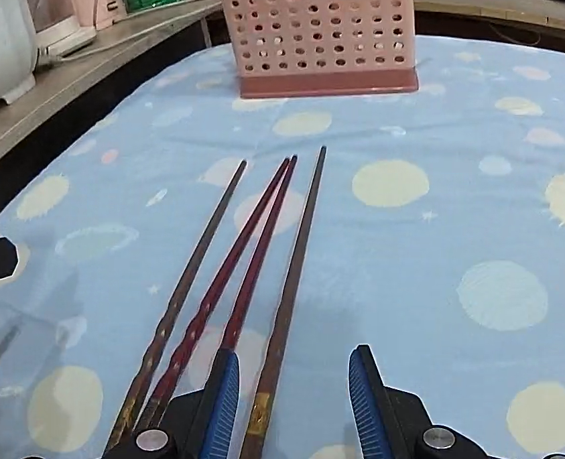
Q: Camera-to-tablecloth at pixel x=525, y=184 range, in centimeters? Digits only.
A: 24.9
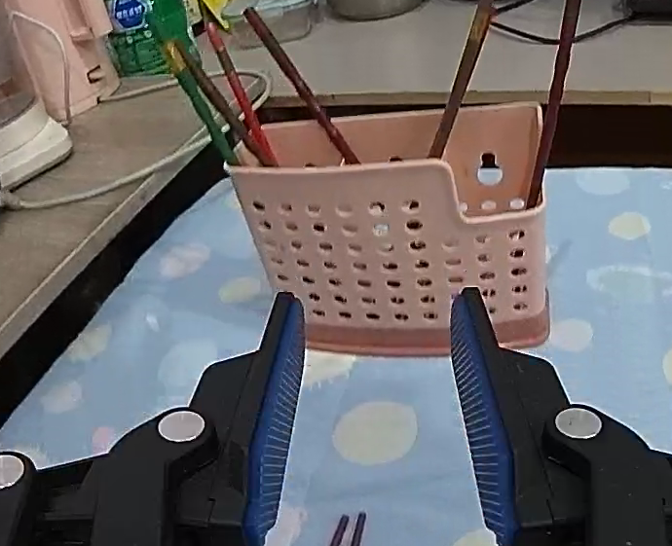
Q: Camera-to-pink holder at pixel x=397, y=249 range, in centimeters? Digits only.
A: 35.2
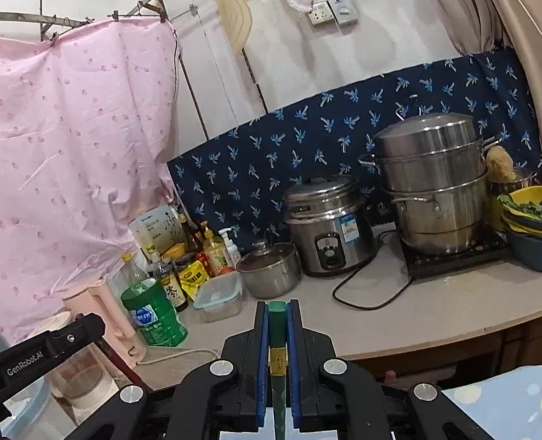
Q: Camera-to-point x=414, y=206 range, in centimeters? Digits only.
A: 61.1
